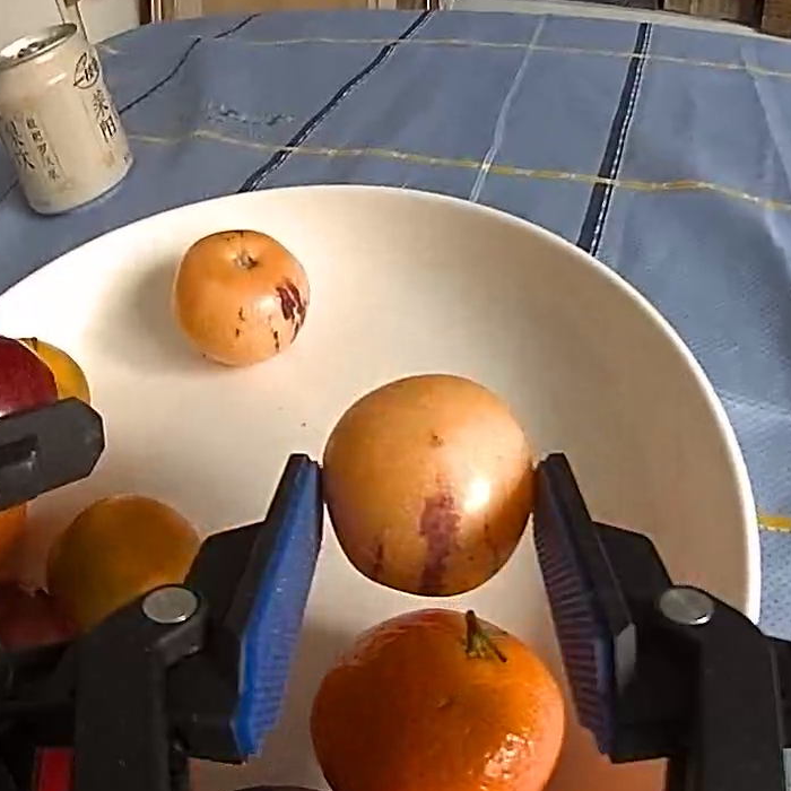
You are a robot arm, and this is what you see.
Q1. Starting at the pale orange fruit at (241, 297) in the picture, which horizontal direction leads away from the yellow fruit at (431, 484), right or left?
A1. left

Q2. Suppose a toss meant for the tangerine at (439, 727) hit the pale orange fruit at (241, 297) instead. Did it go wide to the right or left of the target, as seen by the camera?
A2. left

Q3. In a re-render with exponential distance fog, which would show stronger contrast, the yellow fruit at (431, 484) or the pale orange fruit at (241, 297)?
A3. the yellow fruit

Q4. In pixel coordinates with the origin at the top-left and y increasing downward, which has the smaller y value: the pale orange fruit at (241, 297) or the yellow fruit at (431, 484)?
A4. the pale orange fruit

